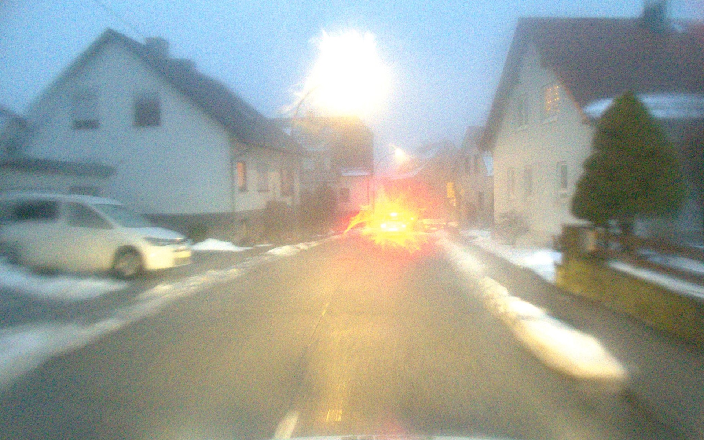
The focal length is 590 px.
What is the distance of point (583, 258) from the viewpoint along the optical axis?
10193mm

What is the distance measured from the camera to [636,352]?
631 cm

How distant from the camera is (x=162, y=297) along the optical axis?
407 inches

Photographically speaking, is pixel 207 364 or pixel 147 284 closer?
pixel 207 364

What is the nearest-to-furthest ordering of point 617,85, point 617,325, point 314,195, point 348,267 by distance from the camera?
1. point 617,325
2. point 348,267
3. point 617,85
4. point 314,195

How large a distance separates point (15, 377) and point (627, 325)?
697cm

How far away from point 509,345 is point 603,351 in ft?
4.32

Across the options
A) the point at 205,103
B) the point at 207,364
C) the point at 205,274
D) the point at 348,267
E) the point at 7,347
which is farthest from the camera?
the point at 205,103

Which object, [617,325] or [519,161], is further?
[519,161]

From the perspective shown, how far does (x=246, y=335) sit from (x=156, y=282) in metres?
5.97

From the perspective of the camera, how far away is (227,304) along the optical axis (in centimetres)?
978

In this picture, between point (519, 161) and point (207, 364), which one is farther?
point (519, 161)

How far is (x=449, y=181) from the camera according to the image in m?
67.9

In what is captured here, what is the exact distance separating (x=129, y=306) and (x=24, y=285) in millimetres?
2878

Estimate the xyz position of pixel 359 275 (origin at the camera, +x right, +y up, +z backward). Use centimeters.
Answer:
(3, -139, -1464)

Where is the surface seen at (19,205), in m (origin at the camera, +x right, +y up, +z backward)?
(-7.58, 0.23, -13.28)

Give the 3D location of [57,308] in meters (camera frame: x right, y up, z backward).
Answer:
(-4.67, -1.36, -9.18)

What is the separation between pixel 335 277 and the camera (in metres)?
14.1

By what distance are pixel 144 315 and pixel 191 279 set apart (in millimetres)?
4210

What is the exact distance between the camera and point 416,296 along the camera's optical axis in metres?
10.9

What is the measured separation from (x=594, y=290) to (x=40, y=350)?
318 inches

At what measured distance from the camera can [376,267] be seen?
1672cm

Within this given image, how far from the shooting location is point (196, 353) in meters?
6.55
